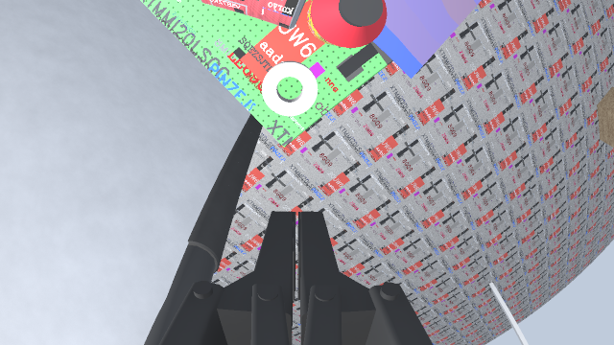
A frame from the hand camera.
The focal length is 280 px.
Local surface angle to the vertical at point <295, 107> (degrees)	89
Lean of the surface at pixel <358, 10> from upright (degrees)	90
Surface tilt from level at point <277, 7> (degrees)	34
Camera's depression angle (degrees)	62
